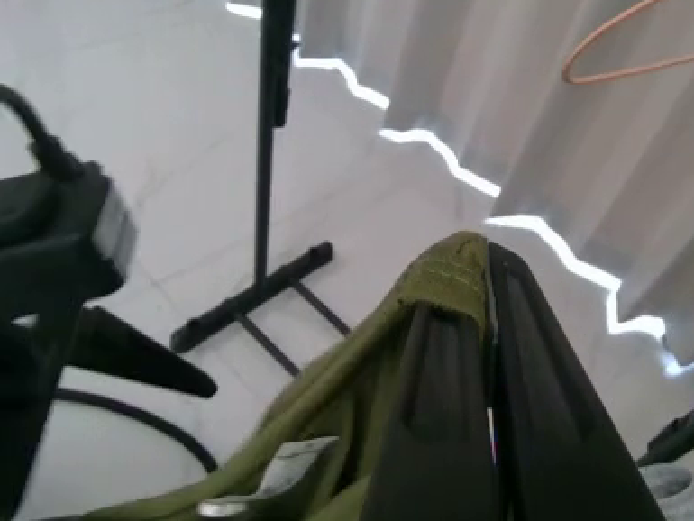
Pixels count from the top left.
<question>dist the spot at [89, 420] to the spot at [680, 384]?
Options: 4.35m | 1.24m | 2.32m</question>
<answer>1.24m</answer>
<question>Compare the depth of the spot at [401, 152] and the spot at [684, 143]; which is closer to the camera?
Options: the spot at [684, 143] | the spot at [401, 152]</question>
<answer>the spot at [684, 143]</answer>
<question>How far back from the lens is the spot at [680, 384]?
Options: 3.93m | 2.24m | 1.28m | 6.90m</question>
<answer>1.28m</answer>
